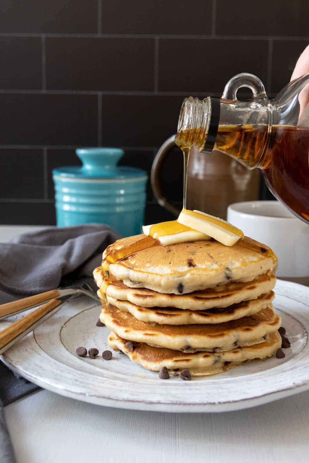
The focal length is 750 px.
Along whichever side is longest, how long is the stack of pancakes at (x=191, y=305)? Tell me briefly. Around 11.2cm long.
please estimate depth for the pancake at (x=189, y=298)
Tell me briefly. Around 45.0cm.
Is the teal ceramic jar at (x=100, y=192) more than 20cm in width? no
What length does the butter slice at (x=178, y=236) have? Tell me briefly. Around 4.3cm long.
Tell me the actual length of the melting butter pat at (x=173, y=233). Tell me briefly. It's 4.4cm long.
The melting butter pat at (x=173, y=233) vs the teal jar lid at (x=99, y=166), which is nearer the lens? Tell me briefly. The melting butter pat, I think.
